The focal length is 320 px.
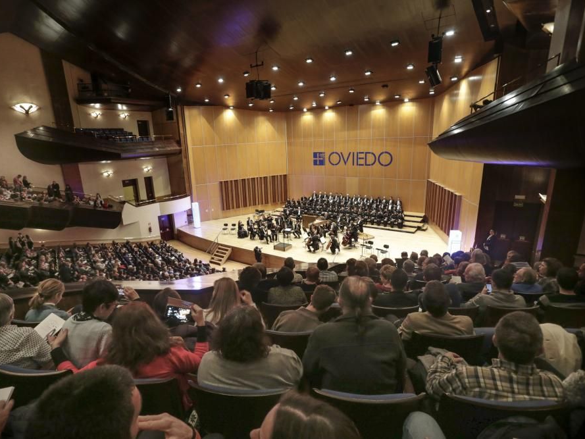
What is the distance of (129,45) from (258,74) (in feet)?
13.4

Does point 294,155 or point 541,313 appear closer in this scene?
point 541,313

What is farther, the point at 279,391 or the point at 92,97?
the point at 92,97

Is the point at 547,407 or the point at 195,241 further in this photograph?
the point at 195,241

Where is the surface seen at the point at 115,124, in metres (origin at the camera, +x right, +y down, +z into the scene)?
(-8.70, -4.65, 15.53)

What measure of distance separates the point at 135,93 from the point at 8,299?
16000 mm

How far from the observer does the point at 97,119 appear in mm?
14609

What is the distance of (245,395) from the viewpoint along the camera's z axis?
1534 mm

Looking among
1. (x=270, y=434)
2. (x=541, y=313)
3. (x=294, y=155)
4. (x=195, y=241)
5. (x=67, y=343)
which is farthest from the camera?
(x=294, y=155)

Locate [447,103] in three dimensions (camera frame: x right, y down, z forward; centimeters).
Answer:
(625, -472, 1343)

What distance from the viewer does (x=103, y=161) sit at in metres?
14.6

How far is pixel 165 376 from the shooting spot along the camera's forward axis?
184cm

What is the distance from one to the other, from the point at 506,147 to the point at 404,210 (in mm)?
13701

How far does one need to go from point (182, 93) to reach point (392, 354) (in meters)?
15.7

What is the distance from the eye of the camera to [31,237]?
12.1 metres

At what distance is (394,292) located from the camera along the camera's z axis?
11.9ft

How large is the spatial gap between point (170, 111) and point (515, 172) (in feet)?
44.0

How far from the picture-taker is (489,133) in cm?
490

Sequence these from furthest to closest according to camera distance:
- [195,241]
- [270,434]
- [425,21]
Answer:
[195,241]
[425,21]
[270,434]

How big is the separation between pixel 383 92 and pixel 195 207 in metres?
11.0

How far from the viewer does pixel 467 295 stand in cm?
412

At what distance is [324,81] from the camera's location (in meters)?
12.4

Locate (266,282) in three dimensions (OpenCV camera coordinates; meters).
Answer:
(-0.35, 0.84, 4.31)
